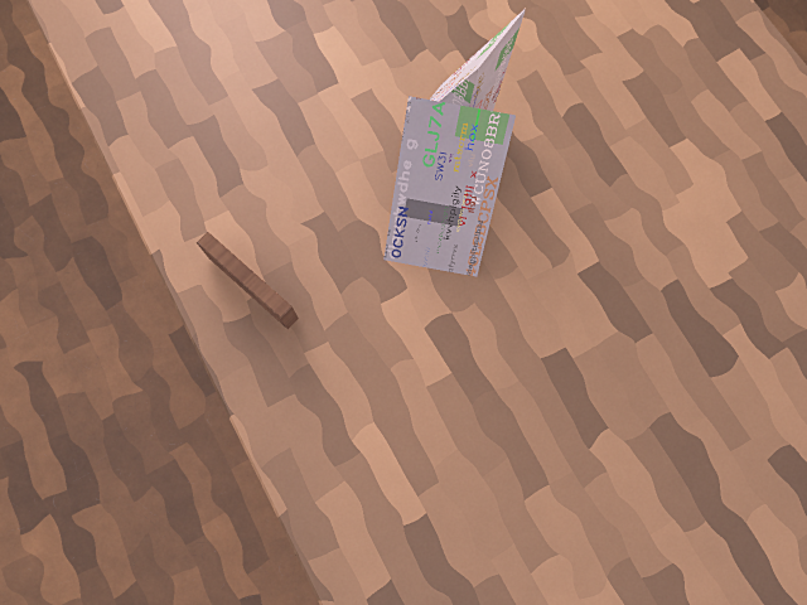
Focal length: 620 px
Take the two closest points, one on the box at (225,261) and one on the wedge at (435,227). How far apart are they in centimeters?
7.9cm
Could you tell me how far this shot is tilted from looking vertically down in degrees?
15°
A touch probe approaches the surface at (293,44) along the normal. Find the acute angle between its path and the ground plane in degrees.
90°
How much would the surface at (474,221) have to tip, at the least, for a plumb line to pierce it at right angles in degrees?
46°
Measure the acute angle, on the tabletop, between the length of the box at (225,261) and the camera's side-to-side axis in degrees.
41°
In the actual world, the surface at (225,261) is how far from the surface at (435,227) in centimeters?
15.3cm
